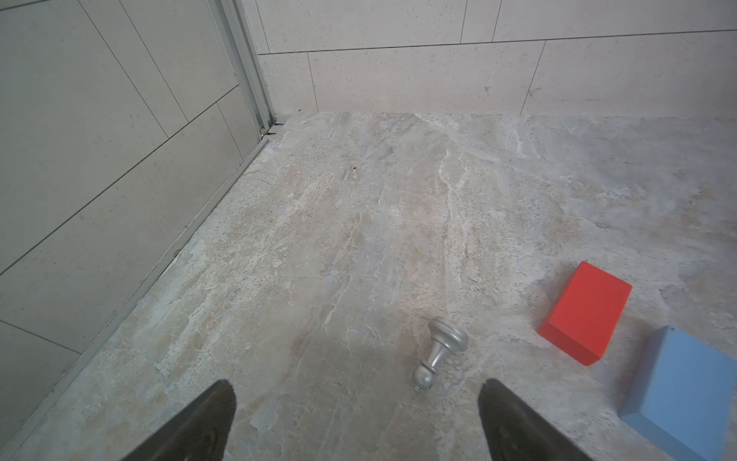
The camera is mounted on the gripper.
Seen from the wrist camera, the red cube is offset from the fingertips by one hundred twenty-nine millimetres right.
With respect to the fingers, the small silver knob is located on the right.
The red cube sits one hundred fifty-one millimetres from the camera.
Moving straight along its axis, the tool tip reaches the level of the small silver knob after forty-five millimetres.
